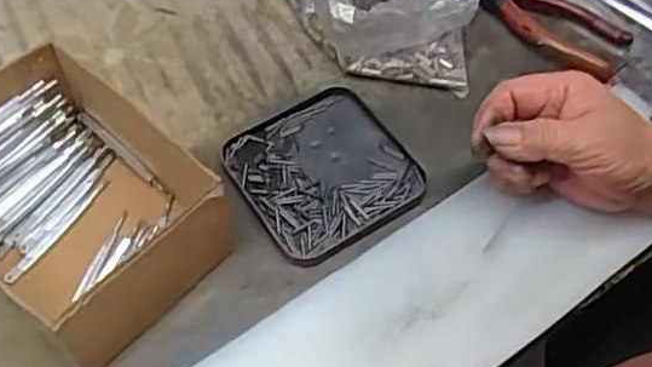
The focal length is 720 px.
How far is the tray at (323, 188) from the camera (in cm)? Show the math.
Opposite edges: (253, 212), (391, 133)
True size ≈ 10.0 cm
Apparent size = sqrt((391 - 253)^2 + (212 - 133)^2) = 159 px
Depth = focal length * true size / apparent size = 720 * 10.0 / 159 = 45.3 cm
